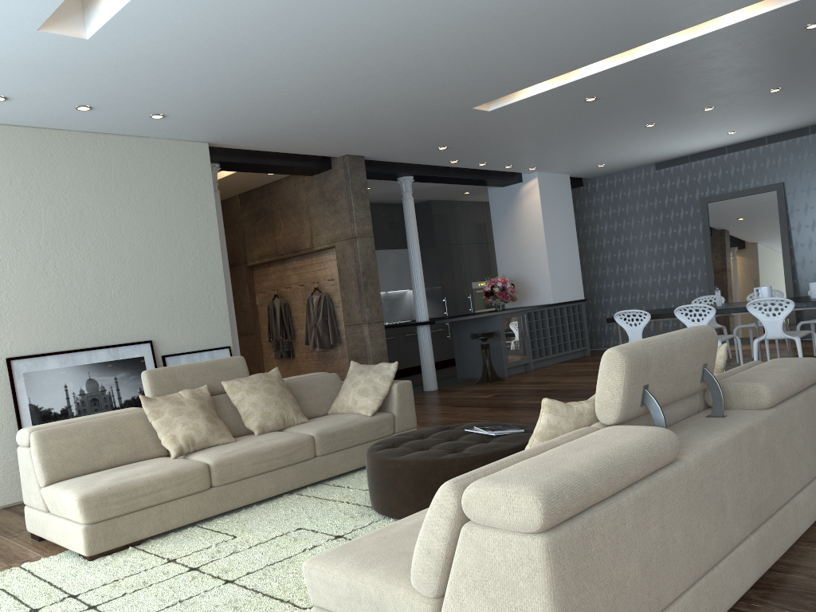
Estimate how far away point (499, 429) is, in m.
4.171
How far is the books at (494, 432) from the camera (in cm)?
418.6
